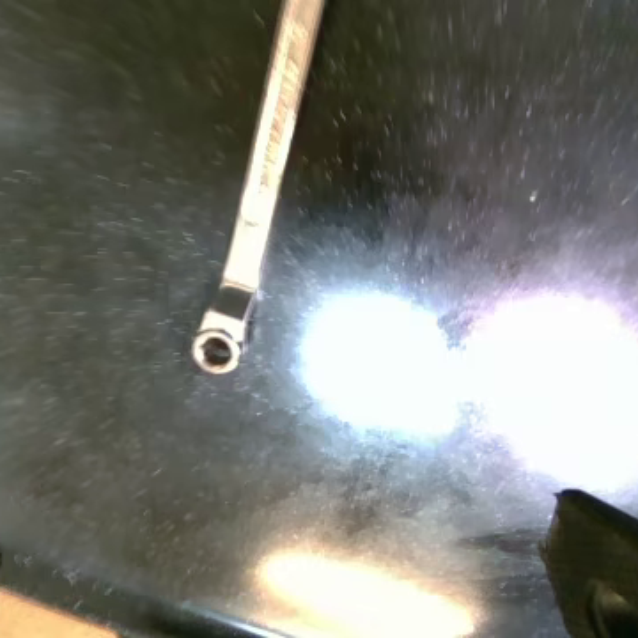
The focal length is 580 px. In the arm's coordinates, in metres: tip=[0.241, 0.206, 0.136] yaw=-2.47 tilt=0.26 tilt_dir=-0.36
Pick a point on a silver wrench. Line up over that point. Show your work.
Silver wrench: pixel (254, 195)
Where the gripper would land: (324, 330)
Error right in the image ≈ -0.026 m
Error up in the image ≈ 0.050 m
Image right, in the arm's axes = (cos(yaw), sin(yaw)) = (cos(-2.47), sin(-2.47)) = (-0.783, -0.622)
Image up, in the arm's axes = (-sin(yaw), cos(yaw)) = (0.622, -0.783)
Move = error right · image right + error up · image up = -0.026 · (-0.783, -0.622) + 0.050 · (0.622, -0.783) = (0.051, -0.023) m
Goal = tip + move = (0.241, 0.206) + (0.051, -0.023) = (0.292, 0.183) m
Length of the move = √(0.051² + (-0.023)²) = 0.056 m
Lined up before the move (within 0.02 m)? 0.056 ≥ 0.02, so no
